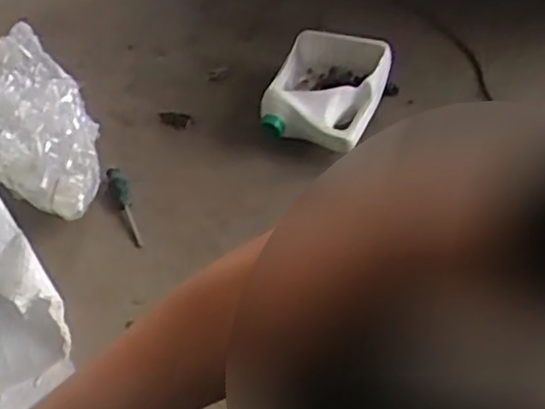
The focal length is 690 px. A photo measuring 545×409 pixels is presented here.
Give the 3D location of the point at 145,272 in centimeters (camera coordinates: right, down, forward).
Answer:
(-21.0, 11.3, 112.7)

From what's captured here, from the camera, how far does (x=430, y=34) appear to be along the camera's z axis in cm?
148.0

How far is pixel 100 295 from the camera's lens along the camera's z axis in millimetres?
1089

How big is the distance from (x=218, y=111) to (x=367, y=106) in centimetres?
30.8

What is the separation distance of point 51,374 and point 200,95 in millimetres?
704

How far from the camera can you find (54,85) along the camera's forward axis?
1.35 metres

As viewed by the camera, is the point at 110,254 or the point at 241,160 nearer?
the point at 110,254

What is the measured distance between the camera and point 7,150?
120.9 centimetres

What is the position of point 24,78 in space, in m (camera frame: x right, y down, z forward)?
(-0.531, -0.270, 1.448)

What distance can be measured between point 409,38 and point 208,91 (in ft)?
1.44

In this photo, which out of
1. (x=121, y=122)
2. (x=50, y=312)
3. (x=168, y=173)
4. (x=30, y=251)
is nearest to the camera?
(x=50, y=312)

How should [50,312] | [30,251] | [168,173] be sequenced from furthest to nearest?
[168,173], [30,251], [50,312]

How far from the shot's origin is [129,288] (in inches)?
43.48

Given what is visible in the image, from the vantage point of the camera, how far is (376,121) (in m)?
1.43

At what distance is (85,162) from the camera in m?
1.24

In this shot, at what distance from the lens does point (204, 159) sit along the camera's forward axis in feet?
4.30

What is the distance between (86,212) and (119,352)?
2.777 ft

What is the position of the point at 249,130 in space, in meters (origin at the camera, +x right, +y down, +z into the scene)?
(-0.044, -0.141, 1.311)

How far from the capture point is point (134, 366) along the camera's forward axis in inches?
15.56

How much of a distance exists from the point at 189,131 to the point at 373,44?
17.03 inches

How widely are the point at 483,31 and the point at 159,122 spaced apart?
73.5 cm

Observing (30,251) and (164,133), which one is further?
(164,133)

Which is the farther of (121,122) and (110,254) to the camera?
(121,122)
